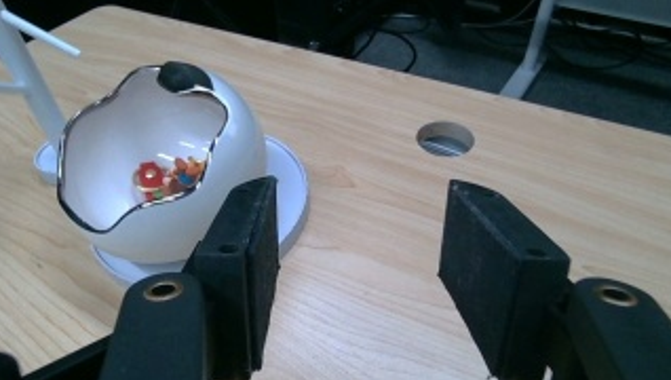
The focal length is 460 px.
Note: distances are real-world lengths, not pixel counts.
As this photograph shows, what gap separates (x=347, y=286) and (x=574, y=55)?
1.77 meters

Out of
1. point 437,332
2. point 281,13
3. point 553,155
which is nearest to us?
point 437,332

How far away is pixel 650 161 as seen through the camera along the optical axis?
377 mm

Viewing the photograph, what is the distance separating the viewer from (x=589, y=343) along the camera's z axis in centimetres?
6.2

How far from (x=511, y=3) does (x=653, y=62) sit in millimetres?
554

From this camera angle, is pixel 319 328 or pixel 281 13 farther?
pixel 281 13

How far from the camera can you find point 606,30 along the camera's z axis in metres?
1.80

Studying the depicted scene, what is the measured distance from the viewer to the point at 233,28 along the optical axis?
1653mm

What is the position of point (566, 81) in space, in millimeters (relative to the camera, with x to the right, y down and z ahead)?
(803, -378, 1617)

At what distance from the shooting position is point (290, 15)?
1.71m

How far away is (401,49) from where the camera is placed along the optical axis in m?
1.77

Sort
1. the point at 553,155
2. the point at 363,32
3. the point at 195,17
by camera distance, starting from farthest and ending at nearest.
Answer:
the point at 363,32
the point at 195,17
the point at 553,155

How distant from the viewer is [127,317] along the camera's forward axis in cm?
6.2

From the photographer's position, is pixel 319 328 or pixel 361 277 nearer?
pixel 319 328

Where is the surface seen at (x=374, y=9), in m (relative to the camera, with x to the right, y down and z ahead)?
(0.150, -0.698, 1.791)

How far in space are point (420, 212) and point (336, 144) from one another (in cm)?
10.5

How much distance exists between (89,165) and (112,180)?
2.0 centimetres

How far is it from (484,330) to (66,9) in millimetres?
1317

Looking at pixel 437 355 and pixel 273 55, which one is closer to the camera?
pixel 437 355

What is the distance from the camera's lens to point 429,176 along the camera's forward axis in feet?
1.23

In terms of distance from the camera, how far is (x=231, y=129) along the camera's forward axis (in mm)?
261

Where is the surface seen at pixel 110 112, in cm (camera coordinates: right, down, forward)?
(-15.9, -5.5, 32.1)

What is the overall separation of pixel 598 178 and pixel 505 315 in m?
0.34
